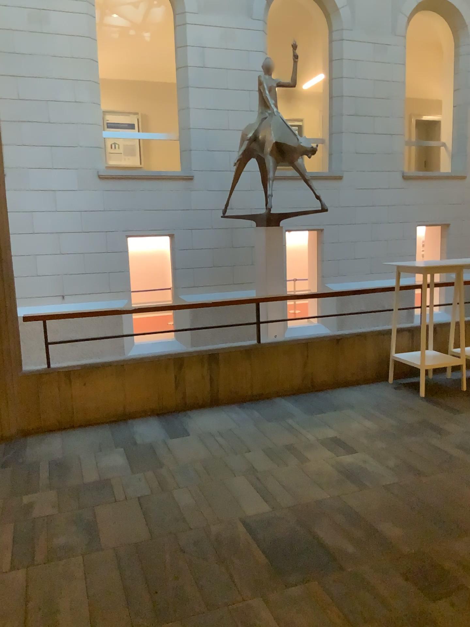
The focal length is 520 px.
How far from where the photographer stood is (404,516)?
2738 millimetres

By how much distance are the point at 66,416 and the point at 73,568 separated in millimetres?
1931

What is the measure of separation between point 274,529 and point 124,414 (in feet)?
6.78

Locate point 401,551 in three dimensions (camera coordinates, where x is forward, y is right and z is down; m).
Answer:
(2.46, 0.79, 1.16)

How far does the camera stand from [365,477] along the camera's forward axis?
10.4ft

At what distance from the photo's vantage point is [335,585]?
2250mm

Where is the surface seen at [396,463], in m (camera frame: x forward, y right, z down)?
(3.36, 1.05, 1.01)

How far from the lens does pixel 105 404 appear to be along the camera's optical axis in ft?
14.2

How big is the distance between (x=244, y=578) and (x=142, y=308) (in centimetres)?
263

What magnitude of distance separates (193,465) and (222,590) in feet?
4.01

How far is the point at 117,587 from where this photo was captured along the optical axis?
2277 millimetres

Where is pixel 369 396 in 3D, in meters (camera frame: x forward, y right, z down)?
(4.71, 1.23, 0.82)

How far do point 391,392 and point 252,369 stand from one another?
131 cm

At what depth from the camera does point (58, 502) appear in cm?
301

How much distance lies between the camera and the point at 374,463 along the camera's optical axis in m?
3.38

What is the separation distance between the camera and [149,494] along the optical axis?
3.06m

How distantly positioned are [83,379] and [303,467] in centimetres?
196

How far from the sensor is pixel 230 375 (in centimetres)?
470
